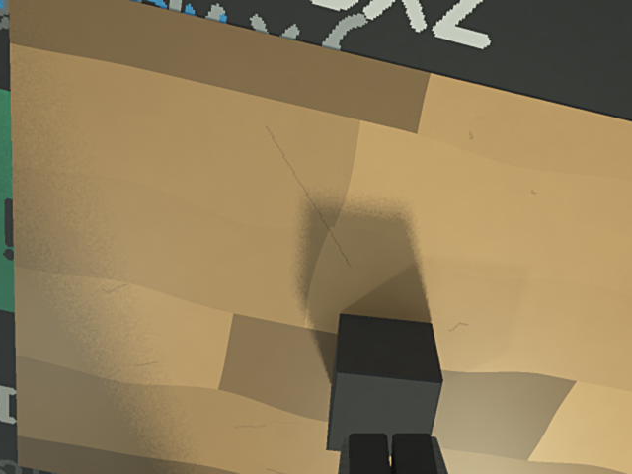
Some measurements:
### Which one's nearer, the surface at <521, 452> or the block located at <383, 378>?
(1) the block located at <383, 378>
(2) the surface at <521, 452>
1

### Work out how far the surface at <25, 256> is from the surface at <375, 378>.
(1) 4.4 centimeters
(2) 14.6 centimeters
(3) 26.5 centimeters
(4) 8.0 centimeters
2

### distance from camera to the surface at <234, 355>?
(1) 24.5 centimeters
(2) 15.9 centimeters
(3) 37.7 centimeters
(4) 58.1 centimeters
1

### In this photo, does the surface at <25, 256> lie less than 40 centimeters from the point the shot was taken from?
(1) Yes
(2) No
1

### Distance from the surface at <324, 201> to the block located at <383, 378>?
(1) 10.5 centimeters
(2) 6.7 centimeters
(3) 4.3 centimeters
2

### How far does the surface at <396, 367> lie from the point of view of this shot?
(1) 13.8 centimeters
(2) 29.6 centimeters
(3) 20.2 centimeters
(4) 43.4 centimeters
3

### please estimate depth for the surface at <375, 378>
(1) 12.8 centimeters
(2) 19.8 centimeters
2

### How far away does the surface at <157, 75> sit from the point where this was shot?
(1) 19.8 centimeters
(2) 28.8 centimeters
1

